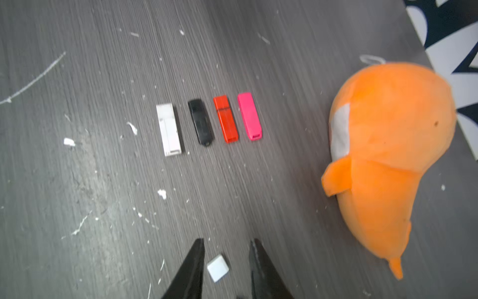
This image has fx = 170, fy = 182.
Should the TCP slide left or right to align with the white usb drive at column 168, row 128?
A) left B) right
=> A
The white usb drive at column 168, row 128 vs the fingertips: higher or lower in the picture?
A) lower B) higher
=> B
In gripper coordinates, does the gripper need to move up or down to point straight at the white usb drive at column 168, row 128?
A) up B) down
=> A
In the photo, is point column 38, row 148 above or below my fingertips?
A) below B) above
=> B
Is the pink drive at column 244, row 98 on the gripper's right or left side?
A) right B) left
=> A
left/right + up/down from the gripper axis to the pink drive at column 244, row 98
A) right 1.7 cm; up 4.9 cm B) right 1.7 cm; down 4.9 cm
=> A
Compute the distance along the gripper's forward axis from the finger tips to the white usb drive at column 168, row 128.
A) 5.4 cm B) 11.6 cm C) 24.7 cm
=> B
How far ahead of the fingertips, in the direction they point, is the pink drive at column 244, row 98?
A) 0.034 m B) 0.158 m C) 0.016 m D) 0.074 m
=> B
